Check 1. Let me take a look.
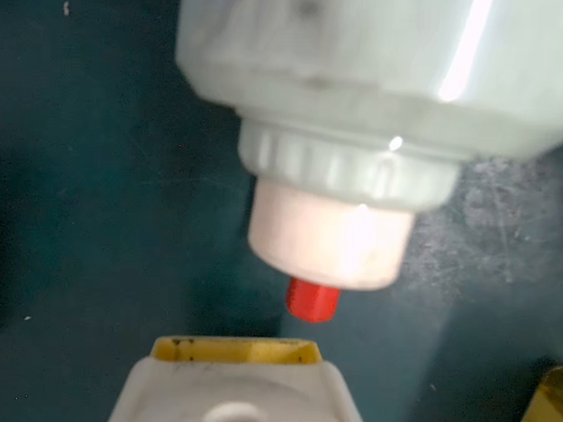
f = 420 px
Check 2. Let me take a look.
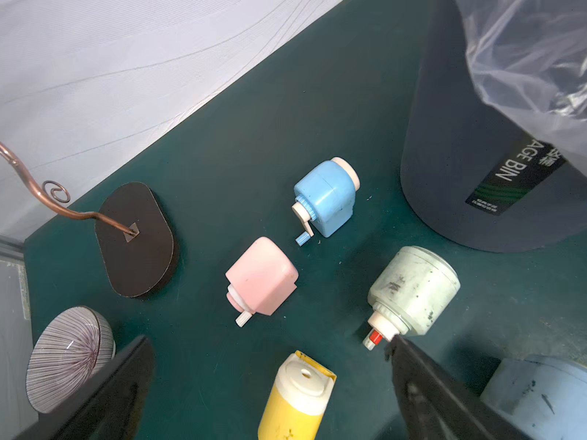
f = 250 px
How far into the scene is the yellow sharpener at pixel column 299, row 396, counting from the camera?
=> 8.0 inches
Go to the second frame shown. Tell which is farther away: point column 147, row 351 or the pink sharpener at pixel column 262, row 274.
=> the pink sharpener at pixel column 262, row 274
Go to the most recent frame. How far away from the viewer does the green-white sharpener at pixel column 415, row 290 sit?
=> 8.7 inches
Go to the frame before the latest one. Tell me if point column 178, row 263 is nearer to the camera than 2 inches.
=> nope
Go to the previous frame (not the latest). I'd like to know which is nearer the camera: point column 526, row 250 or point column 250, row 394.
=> point column 250, row 394
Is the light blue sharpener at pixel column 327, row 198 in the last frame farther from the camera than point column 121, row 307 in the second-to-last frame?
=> yep
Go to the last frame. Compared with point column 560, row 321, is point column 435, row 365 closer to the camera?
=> yep
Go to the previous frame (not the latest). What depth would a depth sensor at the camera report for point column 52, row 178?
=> 5.1 inches
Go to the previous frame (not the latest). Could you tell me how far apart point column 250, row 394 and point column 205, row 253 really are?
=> 2.7 inches
